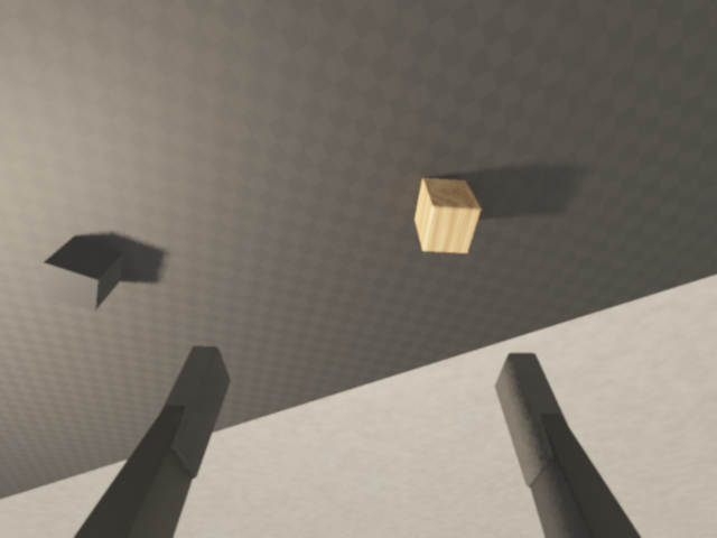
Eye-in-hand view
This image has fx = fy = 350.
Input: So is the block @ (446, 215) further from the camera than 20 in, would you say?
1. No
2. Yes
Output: 1
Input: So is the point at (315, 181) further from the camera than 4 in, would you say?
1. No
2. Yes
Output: 2
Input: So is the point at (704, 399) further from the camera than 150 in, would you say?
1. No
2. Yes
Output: 1
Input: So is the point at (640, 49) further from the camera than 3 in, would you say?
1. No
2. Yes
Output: 2
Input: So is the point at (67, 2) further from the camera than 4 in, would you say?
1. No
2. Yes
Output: 2
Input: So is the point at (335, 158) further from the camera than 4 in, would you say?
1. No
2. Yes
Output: 2
